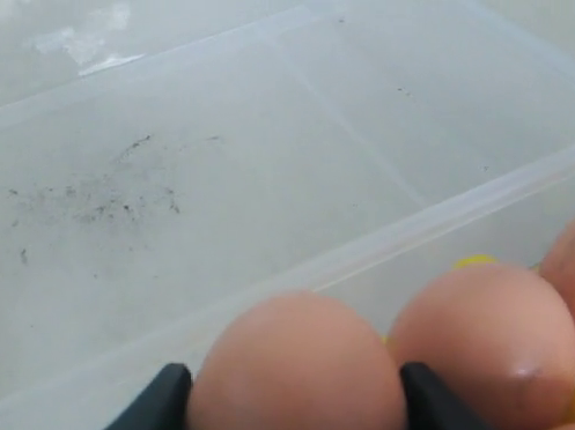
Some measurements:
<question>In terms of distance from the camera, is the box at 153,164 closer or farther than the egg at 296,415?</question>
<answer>Farther</answer>
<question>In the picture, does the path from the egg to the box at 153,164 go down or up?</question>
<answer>Up</answer>
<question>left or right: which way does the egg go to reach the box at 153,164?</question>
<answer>Left</answer>
